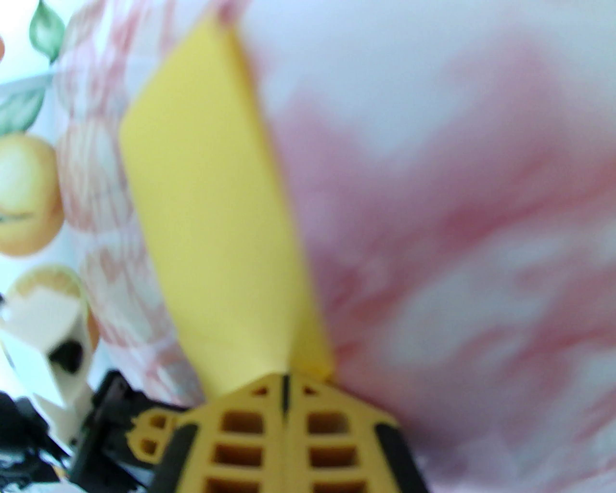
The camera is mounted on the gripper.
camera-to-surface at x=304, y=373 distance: 8.7 cm
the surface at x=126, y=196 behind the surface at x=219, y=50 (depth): 8.8 cm
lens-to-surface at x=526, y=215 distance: 3.9 cm
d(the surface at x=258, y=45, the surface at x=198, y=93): 2.8 cm
